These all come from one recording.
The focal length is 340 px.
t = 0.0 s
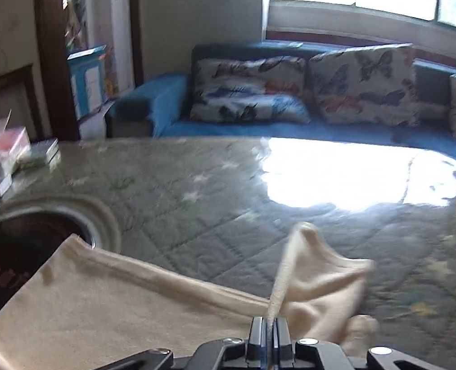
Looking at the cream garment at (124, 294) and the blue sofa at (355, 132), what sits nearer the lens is the cream garment.
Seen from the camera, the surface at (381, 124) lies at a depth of 165 centimeters.
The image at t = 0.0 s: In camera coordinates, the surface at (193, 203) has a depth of 36 centimeters.
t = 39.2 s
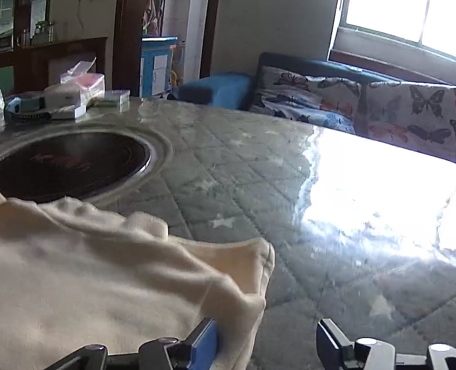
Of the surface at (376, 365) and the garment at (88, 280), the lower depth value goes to the surface at (376, 365).
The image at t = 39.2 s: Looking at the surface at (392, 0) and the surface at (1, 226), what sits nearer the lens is the surface at (1, 226).
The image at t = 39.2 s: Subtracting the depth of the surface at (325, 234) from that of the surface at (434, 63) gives 190 centimeters.
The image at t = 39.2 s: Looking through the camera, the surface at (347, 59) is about 217 centimeters away.
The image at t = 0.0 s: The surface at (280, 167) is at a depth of 43 centimeters.
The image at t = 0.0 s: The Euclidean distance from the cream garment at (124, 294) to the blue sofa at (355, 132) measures 150 centimeters.
